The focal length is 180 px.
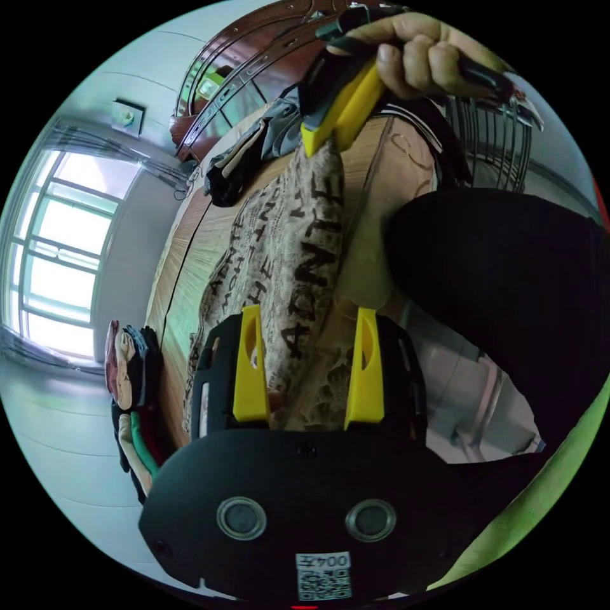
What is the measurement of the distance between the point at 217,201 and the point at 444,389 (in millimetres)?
1120

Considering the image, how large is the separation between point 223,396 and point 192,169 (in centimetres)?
242.5

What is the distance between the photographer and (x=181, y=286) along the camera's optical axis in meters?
0.605

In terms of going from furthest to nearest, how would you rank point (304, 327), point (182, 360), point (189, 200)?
1. point (189, 200)
2. point (182, 360)
3. point (304, 327)

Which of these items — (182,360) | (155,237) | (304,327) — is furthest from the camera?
(155,237)

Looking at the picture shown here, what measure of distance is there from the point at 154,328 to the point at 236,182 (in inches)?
38.62

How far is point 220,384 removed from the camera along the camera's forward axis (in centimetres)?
6.9

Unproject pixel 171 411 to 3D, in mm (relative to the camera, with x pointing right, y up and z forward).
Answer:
(-570, -415, 538)

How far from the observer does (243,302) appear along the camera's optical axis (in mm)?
268

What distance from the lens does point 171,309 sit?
2.115ft

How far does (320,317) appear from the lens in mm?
185

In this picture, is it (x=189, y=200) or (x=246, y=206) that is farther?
(x=189, y=200)

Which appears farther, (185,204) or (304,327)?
(185,204)

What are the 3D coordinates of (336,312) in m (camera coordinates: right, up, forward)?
(0.030, -0.002, 0.196)

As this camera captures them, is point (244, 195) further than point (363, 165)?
Yes

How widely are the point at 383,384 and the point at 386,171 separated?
0.291 m

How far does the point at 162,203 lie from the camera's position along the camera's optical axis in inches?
58.54

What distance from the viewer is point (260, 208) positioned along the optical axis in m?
0.304

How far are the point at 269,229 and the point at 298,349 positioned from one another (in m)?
0.193

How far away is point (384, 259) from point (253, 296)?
192mm

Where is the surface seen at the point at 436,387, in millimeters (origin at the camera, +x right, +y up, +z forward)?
(528, -319, 591)

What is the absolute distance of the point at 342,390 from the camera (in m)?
0.211

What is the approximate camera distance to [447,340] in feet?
1.964
